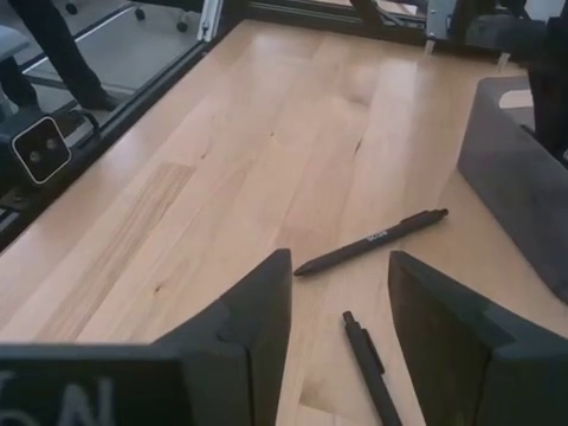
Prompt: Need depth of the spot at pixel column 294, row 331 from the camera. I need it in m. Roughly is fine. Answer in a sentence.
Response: The spot at pixel column 294, row 331 is at a depth of 0.24 meters.

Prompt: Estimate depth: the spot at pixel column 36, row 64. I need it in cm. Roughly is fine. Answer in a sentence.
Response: From where the picture was taken, the spot at pixel column 36, row 64 is about 226 centimeters away.

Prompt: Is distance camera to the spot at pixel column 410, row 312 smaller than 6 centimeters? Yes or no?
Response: no

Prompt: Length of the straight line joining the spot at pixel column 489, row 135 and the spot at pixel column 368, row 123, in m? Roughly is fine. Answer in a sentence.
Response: From the spot at pixel column 489, row 135 to the spot at pixel column 368, row 123 it is 0.14 meters.

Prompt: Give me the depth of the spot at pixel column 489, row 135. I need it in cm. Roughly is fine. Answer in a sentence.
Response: The spot at pixel column 489, row 135 has a depth from the camera of 31 centimeters.

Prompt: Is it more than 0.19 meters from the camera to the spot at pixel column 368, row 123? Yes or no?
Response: yes

